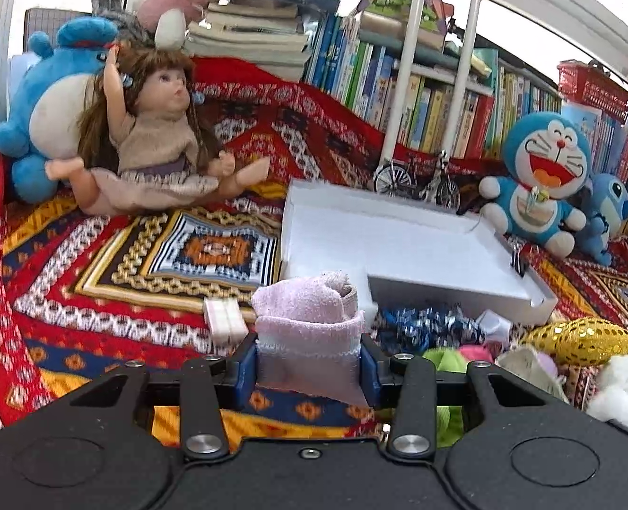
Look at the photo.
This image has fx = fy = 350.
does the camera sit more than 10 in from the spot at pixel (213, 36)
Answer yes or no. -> yes
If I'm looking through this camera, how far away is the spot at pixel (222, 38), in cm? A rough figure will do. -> 45 cm
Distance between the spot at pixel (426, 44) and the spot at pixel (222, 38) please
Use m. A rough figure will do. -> 0.35 m
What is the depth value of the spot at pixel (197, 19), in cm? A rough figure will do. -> 45 cm
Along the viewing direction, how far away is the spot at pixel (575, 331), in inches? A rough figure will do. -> 8 in
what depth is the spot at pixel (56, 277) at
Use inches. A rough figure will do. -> 10 in
